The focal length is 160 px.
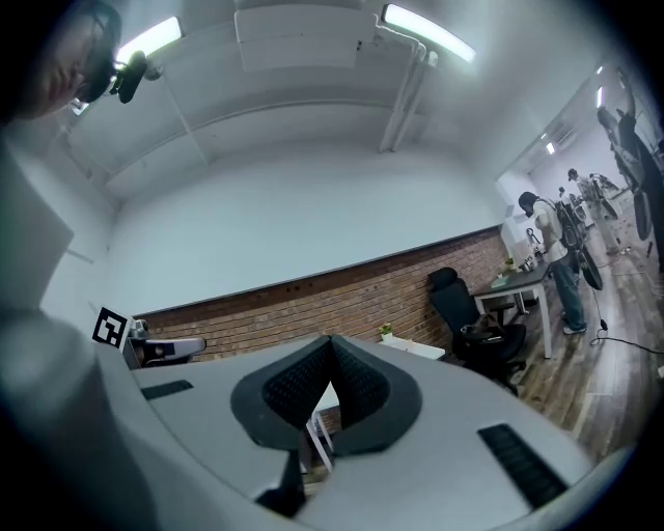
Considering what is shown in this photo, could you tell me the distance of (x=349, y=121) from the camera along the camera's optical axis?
159.7cm

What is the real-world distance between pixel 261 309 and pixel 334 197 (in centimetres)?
118.0

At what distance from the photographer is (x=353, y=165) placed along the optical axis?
159.6cm

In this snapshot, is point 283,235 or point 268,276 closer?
point 268,276

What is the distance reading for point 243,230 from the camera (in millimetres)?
1219

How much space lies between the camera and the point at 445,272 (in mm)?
1314

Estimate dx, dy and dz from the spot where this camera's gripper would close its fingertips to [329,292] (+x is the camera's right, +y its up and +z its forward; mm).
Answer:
(-17, -212, 1173)

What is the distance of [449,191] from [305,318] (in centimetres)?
230.7

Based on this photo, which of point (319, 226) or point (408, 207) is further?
point (408, 207)

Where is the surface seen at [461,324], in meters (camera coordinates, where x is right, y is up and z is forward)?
(1.107, -0.544, 1.072)

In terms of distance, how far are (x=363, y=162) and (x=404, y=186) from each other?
542 mm

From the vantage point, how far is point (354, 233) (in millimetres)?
1318

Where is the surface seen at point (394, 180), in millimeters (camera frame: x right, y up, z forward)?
(707, 907, 1597)

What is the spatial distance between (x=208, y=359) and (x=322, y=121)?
8.936 feet

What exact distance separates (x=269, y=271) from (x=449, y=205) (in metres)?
2.111

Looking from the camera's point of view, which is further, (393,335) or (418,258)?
(418,258)

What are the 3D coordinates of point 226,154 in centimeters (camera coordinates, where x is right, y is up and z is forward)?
(-130.0, 131.9, 149.4)

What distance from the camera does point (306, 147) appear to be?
1.617 m

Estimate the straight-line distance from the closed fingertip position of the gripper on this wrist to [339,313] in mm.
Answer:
1190

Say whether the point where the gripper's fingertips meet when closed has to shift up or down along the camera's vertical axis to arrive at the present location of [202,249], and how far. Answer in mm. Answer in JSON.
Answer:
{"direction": "up", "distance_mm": 152}

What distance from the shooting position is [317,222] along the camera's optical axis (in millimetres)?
1314

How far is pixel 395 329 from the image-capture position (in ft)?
4.038

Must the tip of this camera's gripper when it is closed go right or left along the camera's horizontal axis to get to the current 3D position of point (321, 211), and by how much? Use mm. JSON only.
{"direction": "left", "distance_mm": 92}

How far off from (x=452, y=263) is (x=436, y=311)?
1.978ft

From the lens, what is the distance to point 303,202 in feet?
4.476
